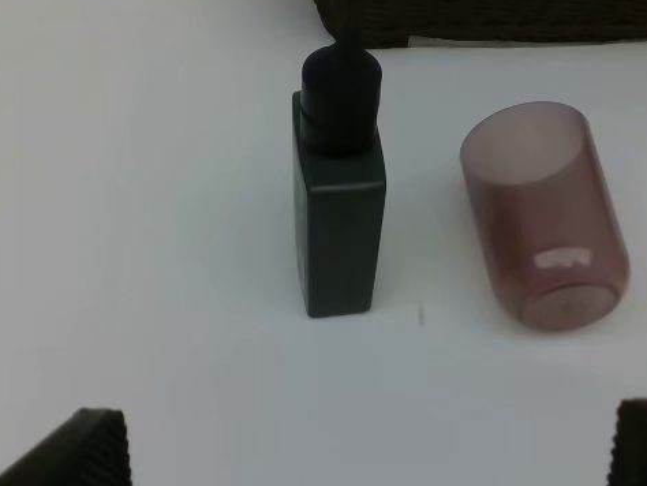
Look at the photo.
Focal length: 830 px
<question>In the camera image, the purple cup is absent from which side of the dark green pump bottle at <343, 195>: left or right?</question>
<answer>left</answer>
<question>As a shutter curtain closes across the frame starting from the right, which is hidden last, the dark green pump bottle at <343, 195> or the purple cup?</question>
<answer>the dark green pump bottle</answer>
